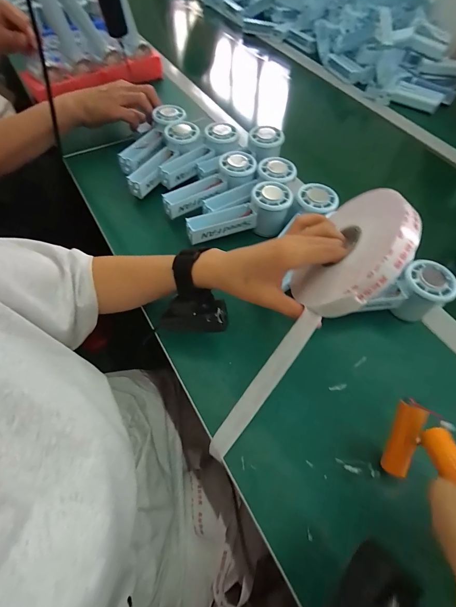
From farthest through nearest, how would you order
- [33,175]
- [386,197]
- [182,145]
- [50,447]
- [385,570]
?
1. [33,175]
2. [182,145]
3. [386,197]
4. [50,447]
5. [385,570]

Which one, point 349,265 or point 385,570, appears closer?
point 385,570

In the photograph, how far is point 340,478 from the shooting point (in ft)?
0.93

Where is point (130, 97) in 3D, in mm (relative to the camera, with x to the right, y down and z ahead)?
(-163, -345, 492)

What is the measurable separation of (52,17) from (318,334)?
2.369 feet

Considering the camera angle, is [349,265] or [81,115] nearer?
[349,265]

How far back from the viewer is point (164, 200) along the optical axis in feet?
1.38

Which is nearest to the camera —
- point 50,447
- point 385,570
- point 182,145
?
point 385,570

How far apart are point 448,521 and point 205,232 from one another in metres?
0.35

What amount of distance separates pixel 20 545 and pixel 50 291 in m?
0.20

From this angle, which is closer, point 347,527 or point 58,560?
point 58,560

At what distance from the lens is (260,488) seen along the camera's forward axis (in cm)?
28.0

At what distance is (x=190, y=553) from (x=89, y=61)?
0.88 m

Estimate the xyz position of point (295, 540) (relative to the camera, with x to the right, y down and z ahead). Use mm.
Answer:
(58, 206, 259)

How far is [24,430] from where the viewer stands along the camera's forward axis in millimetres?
201

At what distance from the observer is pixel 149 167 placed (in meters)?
0.46

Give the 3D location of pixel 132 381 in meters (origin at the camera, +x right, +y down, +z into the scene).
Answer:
(-0.150, 0.123, 0.467)

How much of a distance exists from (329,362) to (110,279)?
0.896 feet

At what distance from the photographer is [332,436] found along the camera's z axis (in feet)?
0.99

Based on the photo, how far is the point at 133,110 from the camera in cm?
49.8

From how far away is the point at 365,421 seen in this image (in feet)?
1.04

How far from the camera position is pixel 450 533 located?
16.4 centimetres

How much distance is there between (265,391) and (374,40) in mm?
842
